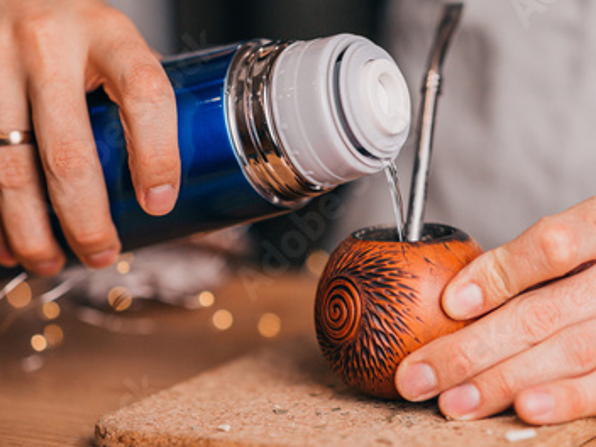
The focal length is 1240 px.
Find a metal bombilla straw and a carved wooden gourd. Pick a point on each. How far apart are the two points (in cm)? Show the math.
Metal bombilla straw: at (429, 119), depth ≈ 55.0 cm
Carved wooden gourd: at (386, 302), depth ≈ 50.8 cm
Offset in the image plane ≈ 8.0 cm
Depth offset = 55.0 - 50.8 = 4.2 cm
Total distance = sqrt(offset in the image plane^2 + depth offset^2) = sqrt(8.0^2 + 4.2^2) = 9.0 cm
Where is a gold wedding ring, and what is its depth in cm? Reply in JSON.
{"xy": [7, 139], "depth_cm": 52.1}
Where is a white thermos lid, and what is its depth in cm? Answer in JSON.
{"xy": [339, 107], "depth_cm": 48.1}
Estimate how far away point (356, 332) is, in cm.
51.4
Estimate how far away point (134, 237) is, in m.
0.543
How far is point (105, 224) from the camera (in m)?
0.525
